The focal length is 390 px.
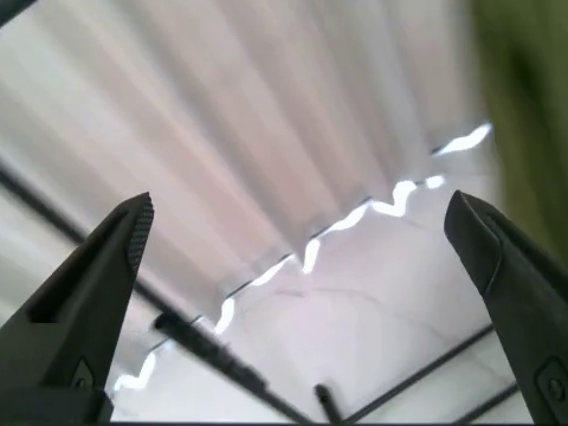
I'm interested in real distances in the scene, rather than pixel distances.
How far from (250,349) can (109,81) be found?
3.118 ft

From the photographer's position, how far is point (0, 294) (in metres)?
1.116

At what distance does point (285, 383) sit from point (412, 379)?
37.8 cm

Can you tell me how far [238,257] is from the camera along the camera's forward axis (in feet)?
4.714

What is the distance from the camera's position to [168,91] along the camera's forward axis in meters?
1.029

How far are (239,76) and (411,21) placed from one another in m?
0.555

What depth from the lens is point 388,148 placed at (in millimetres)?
1373

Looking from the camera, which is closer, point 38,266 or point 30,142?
point 30,142

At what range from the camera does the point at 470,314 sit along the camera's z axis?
1.072m

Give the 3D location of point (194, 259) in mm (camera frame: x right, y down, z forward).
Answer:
(-322, 170, 1380)

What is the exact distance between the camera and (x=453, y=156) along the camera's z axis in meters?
1.495

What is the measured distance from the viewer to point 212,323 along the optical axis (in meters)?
1.448

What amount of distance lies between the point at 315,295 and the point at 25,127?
3.306 ft

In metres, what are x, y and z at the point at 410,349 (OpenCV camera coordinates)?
(0.350, 0.381, 1.079)

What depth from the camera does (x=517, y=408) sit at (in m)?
0.889

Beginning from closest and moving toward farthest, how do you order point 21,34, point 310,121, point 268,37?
point 21,34, point 268,37, point 310,121

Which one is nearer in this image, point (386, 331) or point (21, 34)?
point (21, 34)

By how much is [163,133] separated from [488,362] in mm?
1051

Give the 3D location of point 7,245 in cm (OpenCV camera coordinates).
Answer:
(-78.4, 9.3, 105.2)

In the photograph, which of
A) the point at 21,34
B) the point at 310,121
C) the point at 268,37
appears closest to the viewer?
the point at 21,34

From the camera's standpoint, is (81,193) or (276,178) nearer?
(81,193)

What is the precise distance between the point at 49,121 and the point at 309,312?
96.9 centimetres

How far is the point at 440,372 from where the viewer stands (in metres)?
1.006
